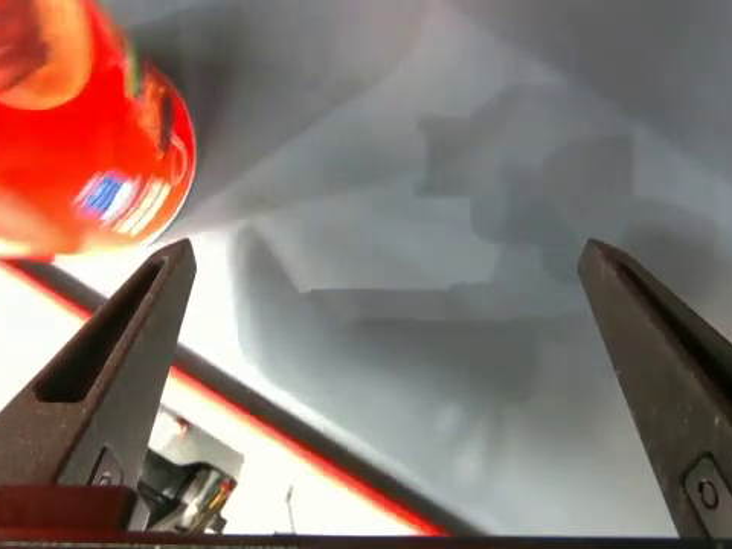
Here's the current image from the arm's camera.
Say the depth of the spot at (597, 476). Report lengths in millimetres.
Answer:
~152 mm.
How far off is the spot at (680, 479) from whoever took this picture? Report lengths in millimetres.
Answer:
~87 mm.
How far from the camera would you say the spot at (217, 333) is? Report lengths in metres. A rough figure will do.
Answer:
~0.15 m.
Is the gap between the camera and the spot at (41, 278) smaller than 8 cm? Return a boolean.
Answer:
False
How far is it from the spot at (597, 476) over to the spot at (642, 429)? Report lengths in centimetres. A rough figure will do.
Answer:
~6 cm.
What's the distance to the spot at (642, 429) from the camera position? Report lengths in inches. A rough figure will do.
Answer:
~4 in.
